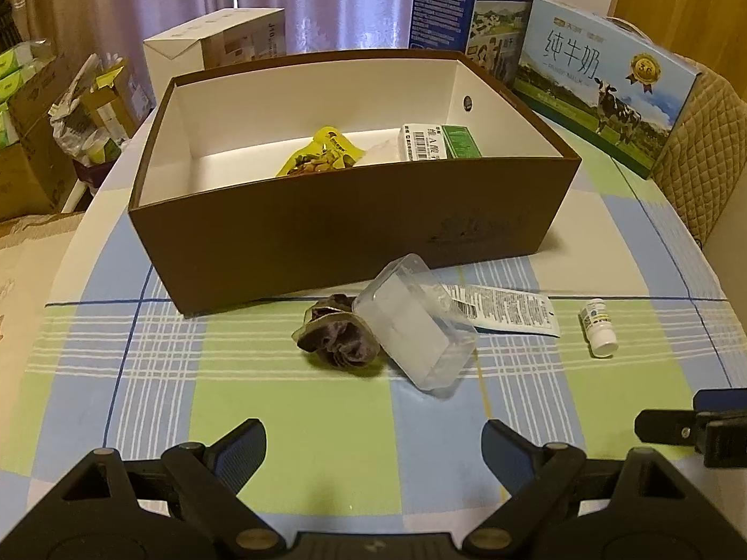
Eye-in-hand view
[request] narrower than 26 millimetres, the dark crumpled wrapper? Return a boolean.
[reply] false
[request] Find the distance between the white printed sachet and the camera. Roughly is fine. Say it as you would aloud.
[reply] three hundred twenty-seven millimetres
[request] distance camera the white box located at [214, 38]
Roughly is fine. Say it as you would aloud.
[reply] three hundred eighty-three millimetres
